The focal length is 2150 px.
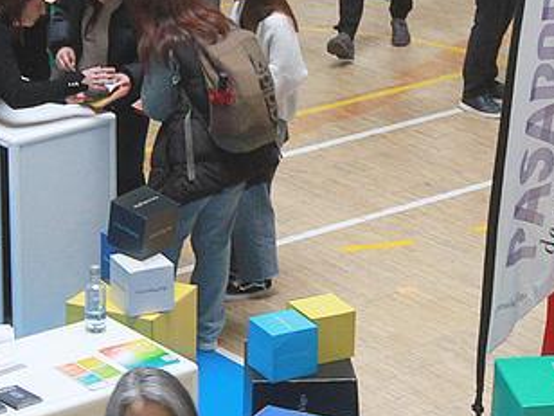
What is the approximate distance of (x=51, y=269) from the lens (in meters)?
7.27

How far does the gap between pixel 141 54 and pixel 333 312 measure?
1218 millimetres

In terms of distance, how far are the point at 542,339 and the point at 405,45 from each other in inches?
140

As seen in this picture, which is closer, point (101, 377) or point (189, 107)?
point (101, 377)

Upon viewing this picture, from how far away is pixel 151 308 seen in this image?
6.47m

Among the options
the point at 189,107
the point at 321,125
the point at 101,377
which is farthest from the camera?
the point at 321,125

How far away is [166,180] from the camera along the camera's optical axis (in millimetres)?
7083

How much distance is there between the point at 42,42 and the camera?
7735 mm

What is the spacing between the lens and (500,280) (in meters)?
5.53

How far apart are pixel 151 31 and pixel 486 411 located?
5.31ft

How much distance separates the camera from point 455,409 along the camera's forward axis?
686cm

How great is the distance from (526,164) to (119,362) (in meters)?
1.19

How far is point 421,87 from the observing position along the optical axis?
33.0 feet

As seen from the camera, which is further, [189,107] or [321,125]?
[321,125]

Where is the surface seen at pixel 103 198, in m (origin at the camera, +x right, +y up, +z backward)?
(-0.58, 0.03, -7.31)

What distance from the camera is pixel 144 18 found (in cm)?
695

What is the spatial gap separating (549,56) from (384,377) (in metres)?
1.97

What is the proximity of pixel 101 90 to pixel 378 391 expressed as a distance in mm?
1385

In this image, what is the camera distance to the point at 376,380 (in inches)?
278

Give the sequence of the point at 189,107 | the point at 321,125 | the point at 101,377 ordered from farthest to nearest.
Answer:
the point at 321,125 → the point at 189,107 → the point at 101,377

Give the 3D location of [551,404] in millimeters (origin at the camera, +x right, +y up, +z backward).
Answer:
(680, -486, -5311)

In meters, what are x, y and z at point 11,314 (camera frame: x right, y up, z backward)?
(-0.89, -0.35, -7.32)
